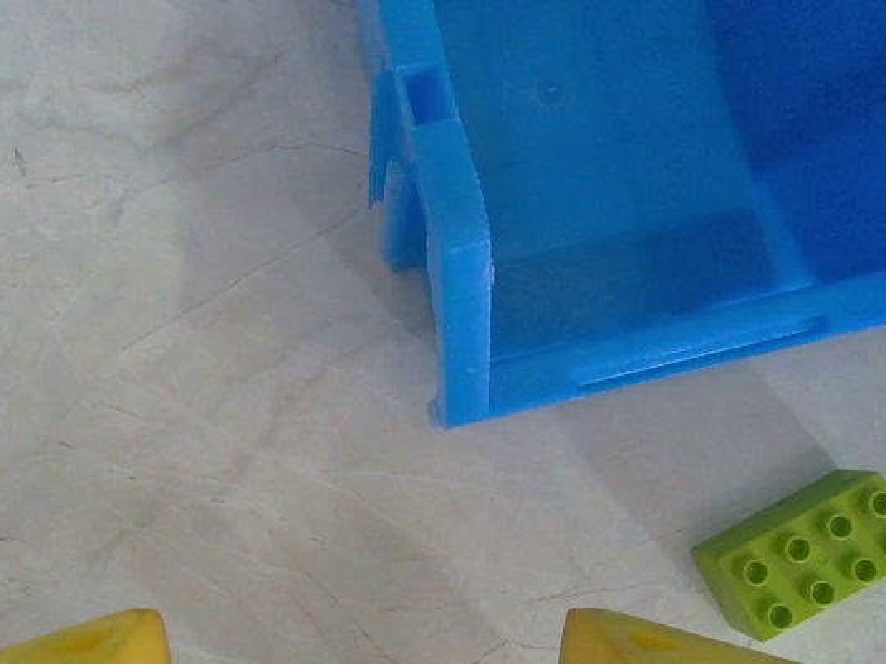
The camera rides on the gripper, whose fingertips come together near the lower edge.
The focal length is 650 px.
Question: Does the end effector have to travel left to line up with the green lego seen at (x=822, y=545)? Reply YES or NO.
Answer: NO.

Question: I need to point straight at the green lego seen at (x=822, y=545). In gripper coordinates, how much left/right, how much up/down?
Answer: Right by 15.5 cm / down by 6.6 cm.

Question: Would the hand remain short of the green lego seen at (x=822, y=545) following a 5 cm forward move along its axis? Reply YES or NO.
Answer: YES.

